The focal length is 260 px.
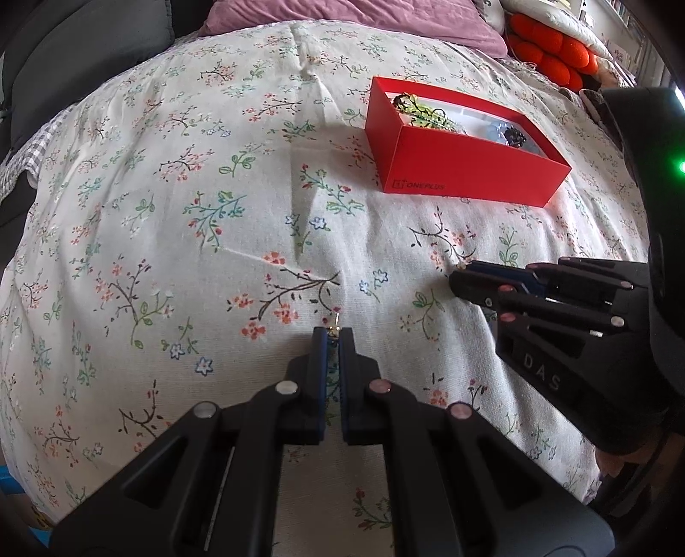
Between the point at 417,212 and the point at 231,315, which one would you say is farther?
the point at 417,212

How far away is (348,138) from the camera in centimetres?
20.5

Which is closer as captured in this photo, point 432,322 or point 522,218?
point 432,322

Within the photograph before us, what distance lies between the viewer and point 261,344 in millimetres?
121

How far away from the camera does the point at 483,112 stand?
0.643ft

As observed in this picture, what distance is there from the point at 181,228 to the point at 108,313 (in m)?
0.077

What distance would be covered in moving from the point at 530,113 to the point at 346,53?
32.6 cm

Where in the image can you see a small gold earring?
(335, 326)

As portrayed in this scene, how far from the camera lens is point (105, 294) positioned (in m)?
0.129

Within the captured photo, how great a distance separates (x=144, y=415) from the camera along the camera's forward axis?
3.75 inches

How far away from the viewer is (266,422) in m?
0.061

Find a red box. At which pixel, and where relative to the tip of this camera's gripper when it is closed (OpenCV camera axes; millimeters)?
(466, 170), offset (97, -106, 31)

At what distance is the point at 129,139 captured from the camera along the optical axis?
0.235m

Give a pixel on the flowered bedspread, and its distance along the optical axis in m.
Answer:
(180, 205), 0.162 m

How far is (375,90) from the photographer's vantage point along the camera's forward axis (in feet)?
0.574

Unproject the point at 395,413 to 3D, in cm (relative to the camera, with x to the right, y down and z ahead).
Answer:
(1.8, 4.0, 6.5)

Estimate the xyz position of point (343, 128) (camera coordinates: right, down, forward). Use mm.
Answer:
(11, -127, 213)

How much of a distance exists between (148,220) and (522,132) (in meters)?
0.349

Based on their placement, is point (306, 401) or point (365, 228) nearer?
point (306, 401)

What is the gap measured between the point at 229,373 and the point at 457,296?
13.3cm
